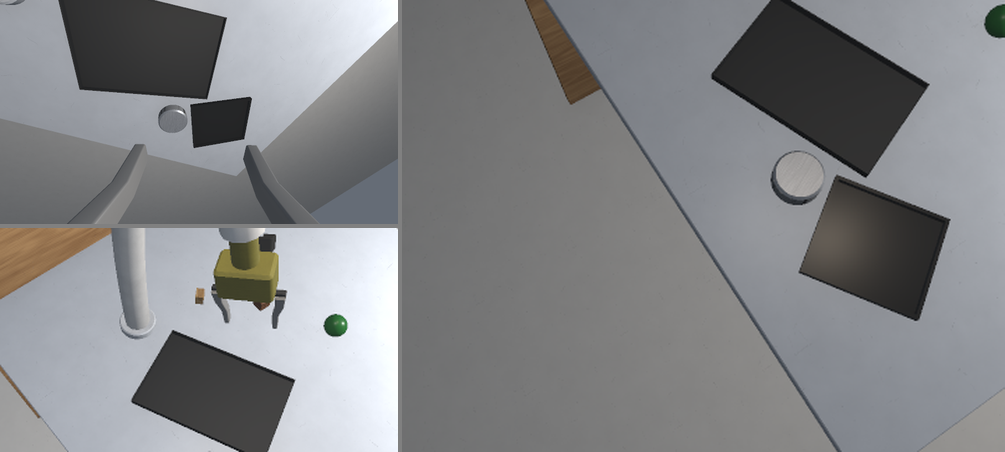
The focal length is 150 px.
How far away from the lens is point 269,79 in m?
0.467

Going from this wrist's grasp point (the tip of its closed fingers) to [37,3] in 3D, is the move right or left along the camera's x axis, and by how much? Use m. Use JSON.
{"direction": "left", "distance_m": 0.292}

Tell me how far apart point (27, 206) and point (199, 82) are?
222.9 centimetres

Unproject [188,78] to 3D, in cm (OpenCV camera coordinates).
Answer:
(-2.8, -9.2, 40.7)

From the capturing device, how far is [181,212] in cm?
217.5

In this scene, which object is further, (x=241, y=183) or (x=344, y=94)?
(x=241, y=183)

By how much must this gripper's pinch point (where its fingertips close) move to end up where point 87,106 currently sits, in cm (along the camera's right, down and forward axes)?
(-29.2, -4.4, 28.5)

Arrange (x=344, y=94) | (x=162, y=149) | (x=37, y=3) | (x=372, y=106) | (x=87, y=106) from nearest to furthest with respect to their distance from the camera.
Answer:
1. (x=37, y=3)
2. (x=87, y=106)
3. (x=162, y=149)
4. (x=344, y=94)
5. (x=372, y=106)

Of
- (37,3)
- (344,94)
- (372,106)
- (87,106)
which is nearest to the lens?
(37,3)

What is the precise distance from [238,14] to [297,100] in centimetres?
37.3

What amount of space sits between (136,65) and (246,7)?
0.956 ft

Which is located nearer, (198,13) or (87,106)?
(198,13)

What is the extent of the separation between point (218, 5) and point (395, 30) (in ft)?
6.107

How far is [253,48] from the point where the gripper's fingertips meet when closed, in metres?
0.383

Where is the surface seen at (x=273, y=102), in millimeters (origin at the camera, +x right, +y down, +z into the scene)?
(258, -33, 520)

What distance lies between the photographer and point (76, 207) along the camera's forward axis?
5.355ft

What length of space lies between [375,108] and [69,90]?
277.1cm

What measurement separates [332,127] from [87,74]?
7.762 feet

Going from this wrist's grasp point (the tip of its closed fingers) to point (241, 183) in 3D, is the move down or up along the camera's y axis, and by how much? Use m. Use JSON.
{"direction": "down", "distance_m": 0.967}

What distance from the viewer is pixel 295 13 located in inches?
14.80

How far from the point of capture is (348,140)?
2.041 meters

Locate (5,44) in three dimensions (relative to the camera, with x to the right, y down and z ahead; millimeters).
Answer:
(-380, -133, 296)

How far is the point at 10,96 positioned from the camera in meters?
0.347

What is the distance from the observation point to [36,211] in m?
1.535

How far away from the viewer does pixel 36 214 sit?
1.559m

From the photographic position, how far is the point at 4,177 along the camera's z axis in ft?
4.049
